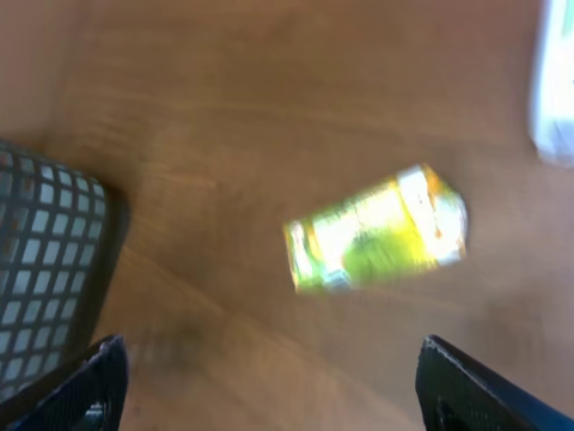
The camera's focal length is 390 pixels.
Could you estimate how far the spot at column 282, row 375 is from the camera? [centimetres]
The spot at column 282, row 375 lies at roughly 35.4 cm from the camera.
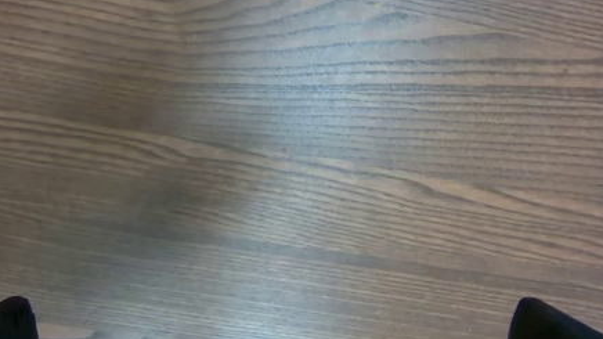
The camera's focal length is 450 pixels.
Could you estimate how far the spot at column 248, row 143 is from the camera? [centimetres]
The spot at column 248, row 143 lies at roughly 34.1 cm from the camera.
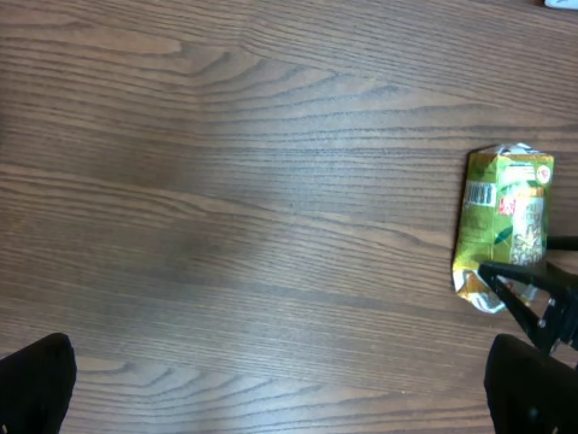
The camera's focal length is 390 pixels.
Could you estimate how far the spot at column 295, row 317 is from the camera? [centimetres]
The spot at column 295, row 317 lies at roughly 36.4 cm from the camera.
